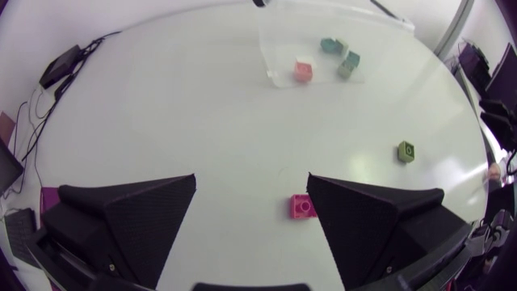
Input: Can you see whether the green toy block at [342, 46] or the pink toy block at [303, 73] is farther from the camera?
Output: pink toy block
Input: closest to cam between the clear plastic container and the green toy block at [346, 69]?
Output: clear plastic container
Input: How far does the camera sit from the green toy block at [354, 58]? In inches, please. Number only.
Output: 10.7
